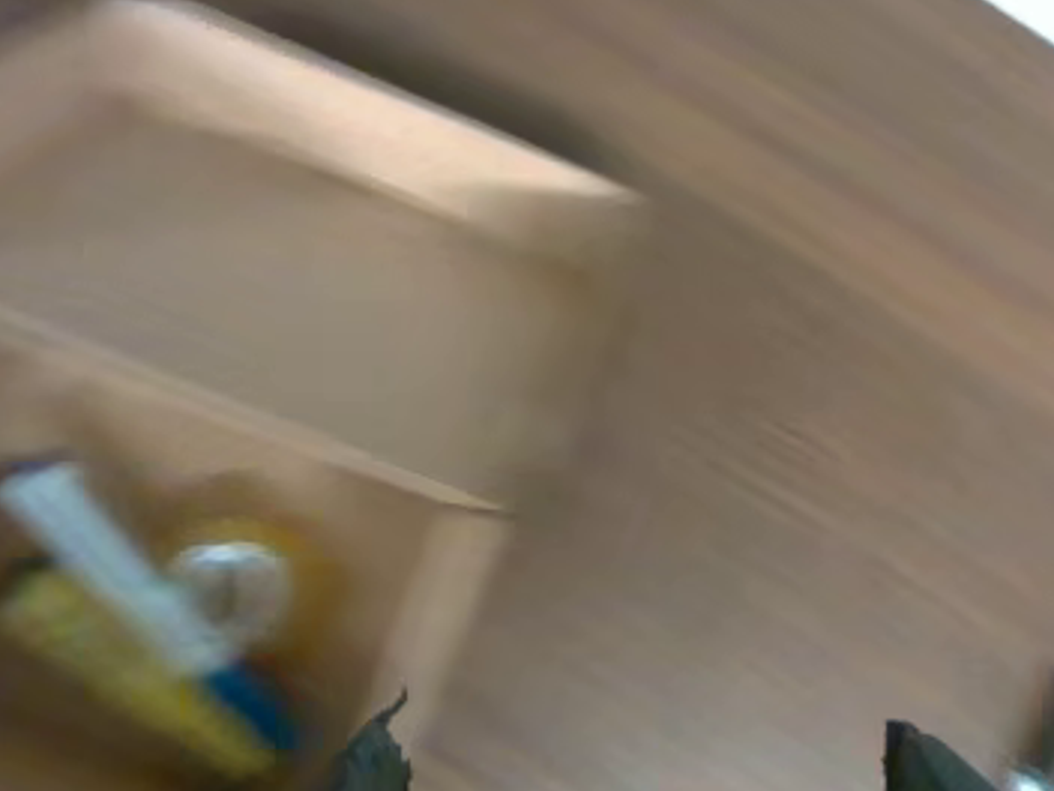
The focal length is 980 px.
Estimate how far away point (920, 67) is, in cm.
43.2
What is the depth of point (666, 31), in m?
0.420
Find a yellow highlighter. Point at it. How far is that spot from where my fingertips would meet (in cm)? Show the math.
Where the fingertips would meet: at (647, 779), depth ≈ 9.5 cm
Yellow highlighter: at (49, 615), depth ≈ 36.4 cm
Forward = object depth − fingertip depth = 36.4 − 9.5 = 26.9 cm
Right of the fingertips ≈ -22.6 cm
Down from the fingertips ≈ 3.8 cm
Straight-line distance = √(forward² + right² + down²) = √(26.9² + (-22.6)² + 3.8²) = 35.3 cm
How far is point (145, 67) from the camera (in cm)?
37.2
